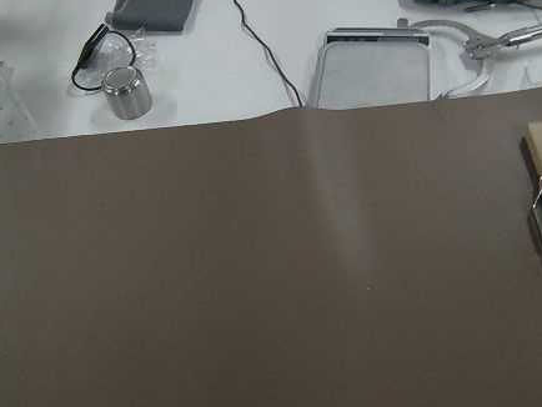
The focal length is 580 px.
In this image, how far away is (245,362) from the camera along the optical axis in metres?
0.47

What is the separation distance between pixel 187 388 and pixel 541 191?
347 millimetres

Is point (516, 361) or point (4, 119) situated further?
point (4, 119)

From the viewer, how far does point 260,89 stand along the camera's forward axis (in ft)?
2.61

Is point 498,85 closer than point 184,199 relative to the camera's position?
No

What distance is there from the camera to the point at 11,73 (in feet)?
2.87

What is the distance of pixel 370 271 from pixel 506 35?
0.45 m

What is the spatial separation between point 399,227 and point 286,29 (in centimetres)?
45.5

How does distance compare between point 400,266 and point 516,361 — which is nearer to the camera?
point 516,361

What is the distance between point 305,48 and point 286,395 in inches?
21.14

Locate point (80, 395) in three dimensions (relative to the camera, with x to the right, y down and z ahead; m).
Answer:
(-0.151, 0.152, 0.471)

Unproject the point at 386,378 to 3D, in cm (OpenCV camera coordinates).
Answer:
(8.8, 13.4, 45.1)

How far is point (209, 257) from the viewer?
20.84 inches

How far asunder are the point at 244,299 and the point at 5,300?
0.22 meters

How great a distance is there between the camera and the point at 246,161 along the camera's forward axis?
588mm

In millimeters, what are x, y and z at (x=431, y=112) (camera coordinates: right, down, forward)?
(167, -94, 597)

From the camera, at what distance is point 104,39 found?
875 mm

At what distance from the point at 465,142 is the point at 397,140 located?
0.215ft

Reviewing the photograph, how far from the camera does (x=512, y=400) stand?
0.43 metres

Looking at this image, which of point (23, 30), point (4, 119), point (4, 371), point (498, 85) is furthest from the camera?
point (23, 30)

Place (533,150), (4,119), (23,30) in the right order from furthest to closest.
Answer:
(23,30) → (4,119) → (533,150)

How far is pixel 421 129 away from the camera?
23.09 inches

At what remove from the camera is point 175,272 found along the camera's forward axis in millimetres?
525
